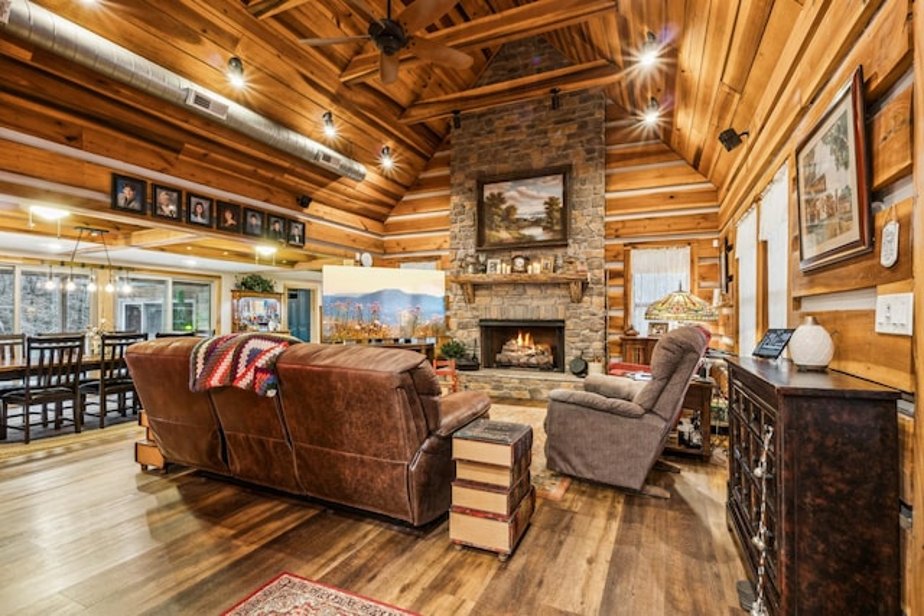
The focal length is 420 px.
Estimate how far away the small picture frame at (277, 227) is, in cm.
568.2
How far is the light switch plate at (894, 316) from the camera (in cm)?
134.8
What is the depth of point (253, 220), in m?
5.389
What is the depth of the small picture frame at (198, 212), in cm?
472.7
